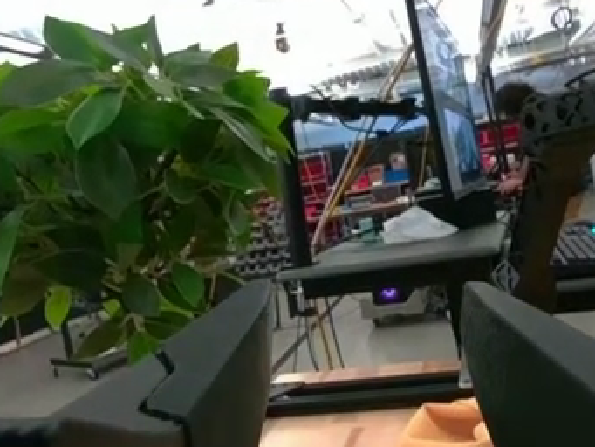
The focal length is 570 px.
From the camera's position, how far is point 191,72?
0.967ft

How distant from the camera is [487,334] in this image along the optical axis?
0.300ft

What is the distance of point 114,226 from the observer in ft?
0.941

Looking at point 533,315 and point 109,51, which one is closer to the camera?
point 533,315

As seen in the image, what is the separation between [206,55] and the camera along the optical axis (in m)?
0.307

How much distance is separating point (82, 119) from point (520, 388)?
226 millimetres

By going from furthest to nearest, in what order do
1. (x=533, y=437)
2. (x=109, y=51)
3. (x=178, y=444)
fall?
(x=109, y=51)
(x=533, y=437)
(x=178, y=444)

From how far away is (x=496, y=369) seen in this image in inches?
3.50

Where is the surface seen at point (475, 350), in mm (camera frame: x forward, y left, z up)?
(97, -31, -22)

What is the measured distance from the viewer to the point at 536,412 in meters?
0.077

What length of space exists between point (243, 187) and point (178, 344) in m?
0.219

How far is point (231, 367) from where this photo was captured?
0.243 ft

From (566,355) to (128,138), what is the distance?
9.79 inches

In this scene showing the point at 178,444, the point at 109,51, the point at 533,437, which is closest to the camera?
the point at 178,444

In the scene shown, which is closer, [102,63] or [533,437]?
[533,437]

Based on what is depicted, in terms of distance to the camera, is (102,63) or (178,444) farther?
(102,63)

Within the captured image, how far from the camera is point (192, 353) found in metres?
0.074

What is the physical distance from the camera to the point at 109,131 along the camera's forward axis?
0.914 feet

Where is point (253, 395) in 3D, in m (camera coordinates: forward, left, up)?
(0.086, 0.006, -0.026)

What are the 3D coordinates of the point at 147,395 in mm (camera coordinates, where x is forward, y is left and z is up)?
(64, 17, -19)

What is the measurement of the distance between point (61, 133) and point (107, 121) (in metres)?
0.034

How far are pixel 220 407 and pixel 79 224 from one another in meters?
0.252

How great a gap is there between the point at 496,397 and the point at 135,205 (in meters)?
0.230
